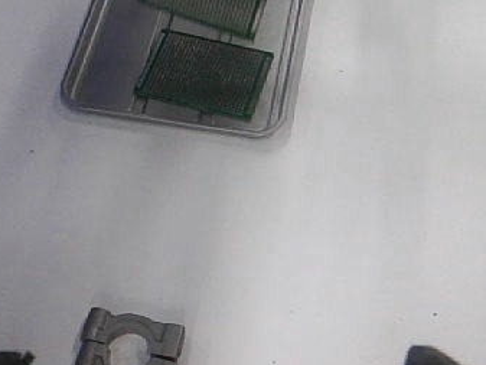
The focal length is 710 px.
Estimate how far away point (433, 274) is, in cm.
40.0
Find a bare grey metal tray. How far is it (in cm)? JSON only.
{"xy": [120, 31], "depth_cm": 49.1}
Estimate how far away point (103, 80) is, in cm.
47.0
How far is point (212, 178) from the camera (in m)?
0.434
